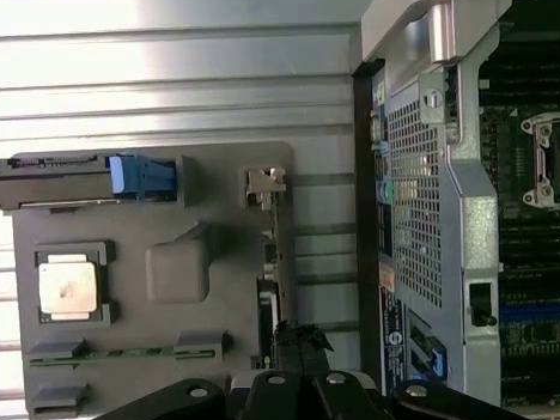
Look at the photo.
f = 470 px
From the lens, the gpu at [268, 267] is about 0.30 m away.
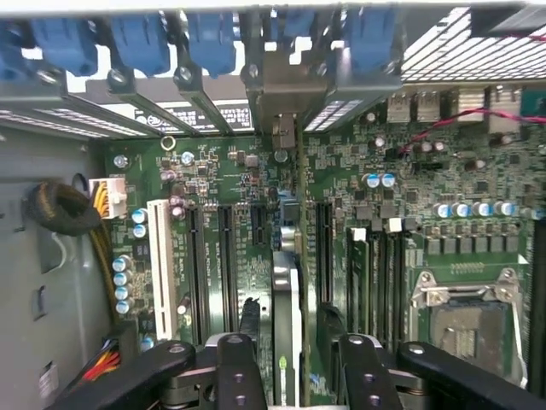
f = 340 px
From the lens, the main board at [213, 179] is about 0.21 m away.
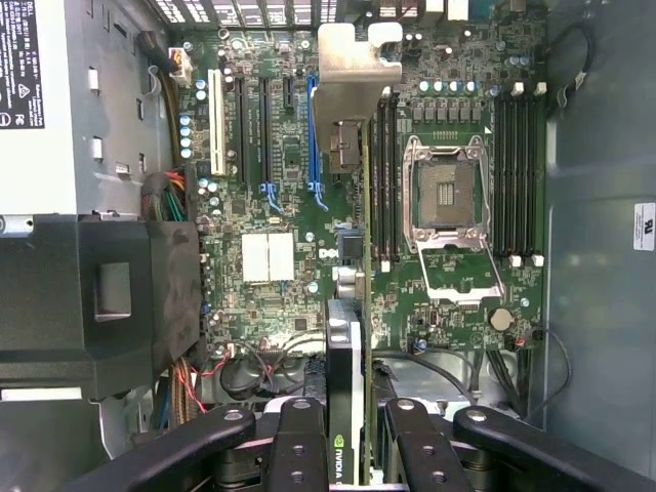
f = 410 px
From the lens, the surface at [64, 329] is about 0.21 m away.
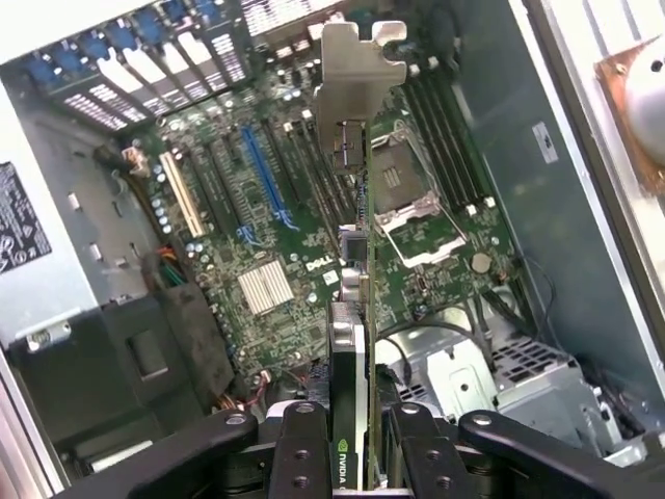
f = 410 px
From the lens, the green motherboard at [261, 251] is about 0.41 m away.
